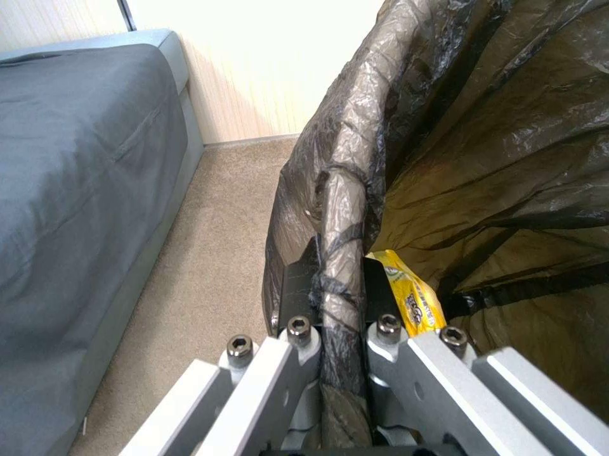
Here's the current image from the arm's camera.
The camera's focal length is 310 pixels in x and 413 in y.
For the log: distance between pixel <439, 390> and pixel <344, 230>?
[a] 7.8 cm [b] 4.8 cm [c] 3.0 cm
b

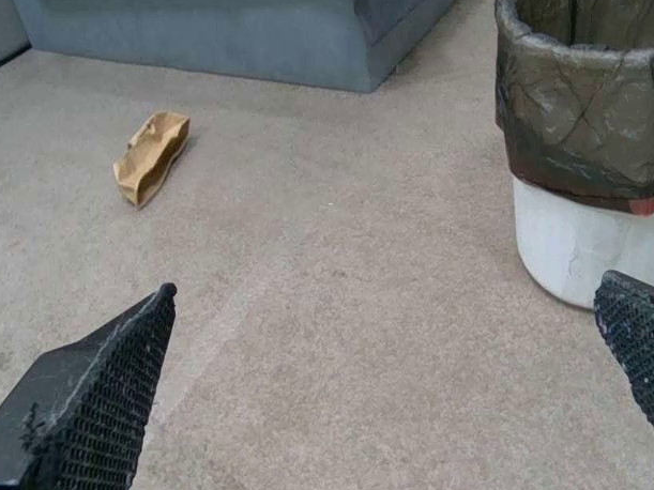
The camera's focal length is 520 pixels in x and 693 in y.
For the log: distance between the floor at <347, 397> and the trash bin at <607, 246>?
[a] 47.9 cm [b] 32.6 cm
b

